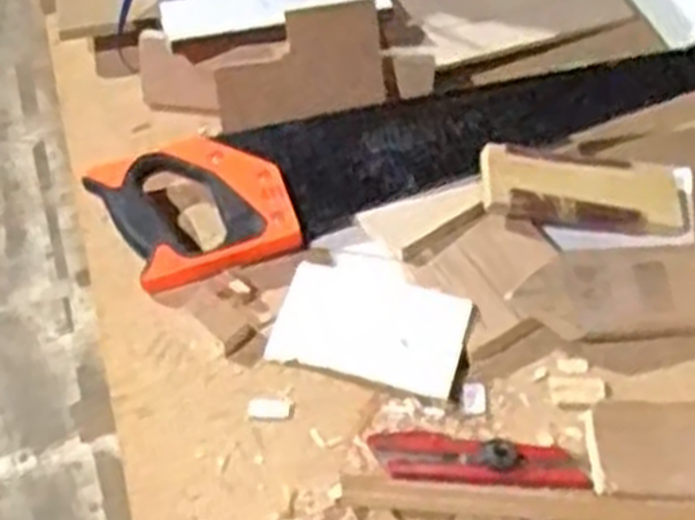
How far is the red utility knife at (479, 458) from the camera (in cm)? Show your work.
Edge pixels: (370, 452), (582, 467)
Physical size parallel to the image plane ≈ 13.3 cm
Apparent size = √((582 − 370)² + (467 − 452)²) = 213 px
Focal length ≈ 1070 px
Distance from the camera = focal length × physical size ÷ apparent size = 1070 × 13.3 ÷ 213 = 66.8 cm
